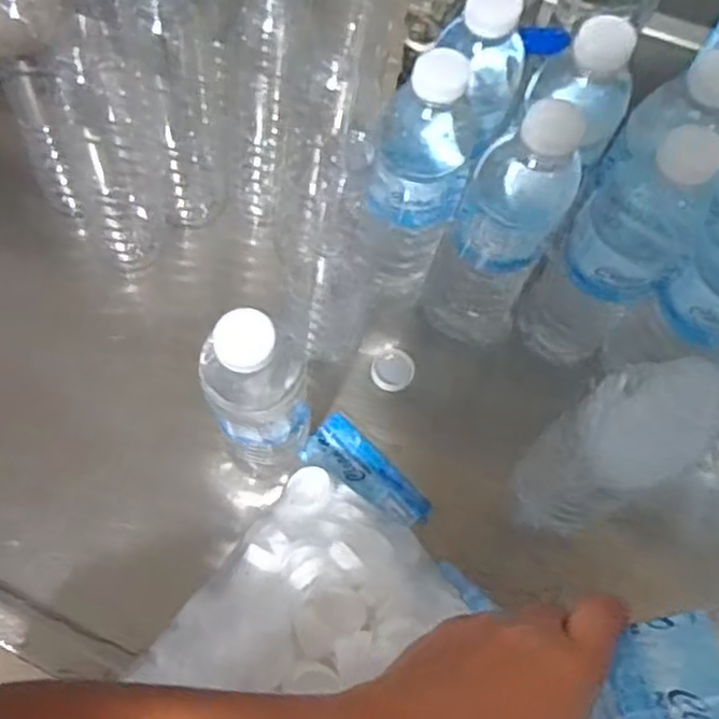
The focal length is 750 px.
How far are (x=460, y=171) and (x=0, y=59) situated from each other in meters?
0.314

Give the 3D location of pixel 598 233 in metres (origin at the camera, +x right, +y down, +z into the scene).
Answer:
(0.139, -0.073, 0.501)

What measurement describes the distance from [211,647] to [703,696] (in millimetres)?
255

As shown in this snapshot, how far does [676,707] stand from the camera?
1.051ft

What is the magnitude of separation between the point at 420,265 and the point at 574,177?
15.8 centimetres

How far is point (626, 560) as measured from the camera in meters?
0.563

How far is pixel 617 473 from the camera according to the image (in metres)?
0.435

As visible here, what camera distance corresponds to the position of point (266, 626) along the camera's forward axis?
16.85 inches

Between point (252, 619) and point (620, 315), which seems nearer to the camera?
point (252, 619)

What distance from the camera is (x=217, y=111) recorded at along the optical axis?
60.6cm

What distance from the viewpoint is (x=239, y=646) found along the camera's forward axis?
424 millimetres

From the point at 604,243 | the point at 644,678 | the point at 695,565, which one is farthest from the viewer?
the point at 695,565

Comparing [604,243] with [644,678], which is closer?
[644,678]

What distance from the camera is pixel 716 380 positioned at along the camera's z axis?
1.286 ft

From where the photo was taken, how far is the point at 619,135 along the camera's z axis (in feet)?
1.714

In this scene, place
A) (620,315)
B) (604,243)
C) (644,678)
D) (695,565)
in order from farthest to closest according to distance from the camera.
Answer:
(695,565) → (620,315) → (604,243) → (644,678)

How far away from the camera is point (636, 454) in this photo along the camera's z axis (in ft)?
1.399

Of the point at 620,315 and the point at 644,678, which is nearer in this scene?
the point at 644,678

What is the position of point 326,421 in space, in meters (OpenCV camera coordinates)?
(-0.027, 0.048, 0.568)

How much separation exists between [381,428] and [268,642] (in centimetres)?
25.6

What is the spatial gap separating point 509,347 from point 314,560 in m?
0.256

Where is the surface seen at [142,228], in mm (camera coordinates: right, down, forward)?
(-180, -106, 610)

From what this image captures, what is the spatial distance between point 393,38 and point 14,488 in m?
0.441
